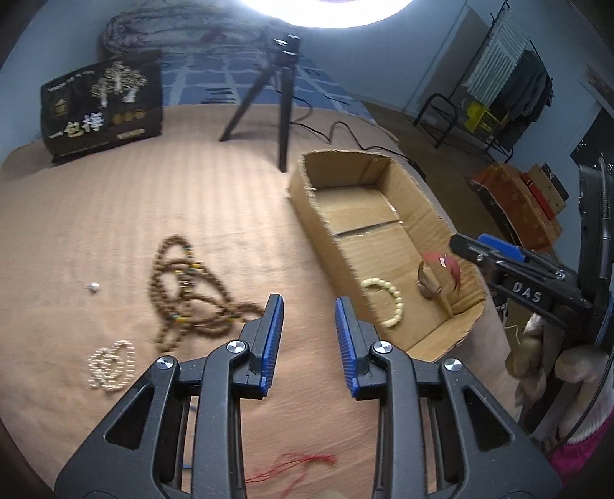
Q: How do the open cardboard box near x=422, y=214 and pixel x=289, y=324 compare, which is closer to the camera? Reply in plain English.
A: Should be pixel x=289, y=324.
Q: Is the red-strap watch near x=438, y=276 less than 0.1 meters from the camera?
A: no
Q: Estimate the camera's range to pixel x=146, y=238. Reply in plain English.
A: Roughly 0.217 meters from the viewpoint.
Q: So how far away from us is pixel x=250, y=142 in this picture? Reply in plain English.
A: 0.359 meters, roughly.
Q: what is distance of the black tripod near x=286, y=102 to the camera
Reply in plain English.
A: About 0.288 meters from the camera.
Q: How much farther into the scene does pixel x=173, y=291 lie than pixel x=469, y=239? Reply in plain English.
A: My estimate is 0.037 meters.
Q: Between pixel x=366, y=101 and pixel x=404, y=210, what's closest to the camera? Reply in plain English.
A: I'd say pixel x=404, y=210.
